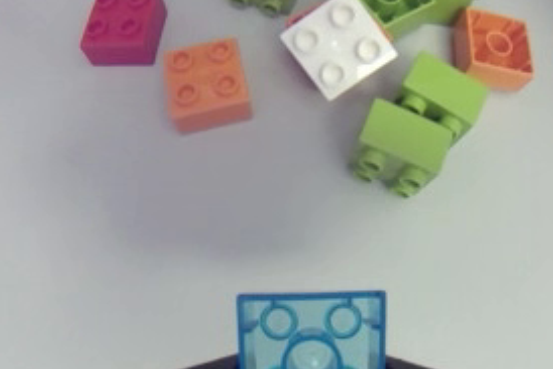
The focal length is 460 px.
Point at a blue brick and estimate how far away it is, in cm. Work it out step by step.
Location: (311, 363)
Edge pixels: (238, 365), (383, 362)
Size in the image = sqrt((383 - 238)^2 + (365 - 362)^2) = 145 px
Actual size ≈ 3.4 cm
Distance = focal length * actual size / size in the image = 460 * 3.4 / 145 = 10.8 cm
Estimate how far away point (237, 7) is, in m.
0.196
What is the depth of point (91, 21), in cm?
16.9
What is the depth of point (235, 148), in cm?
18.6
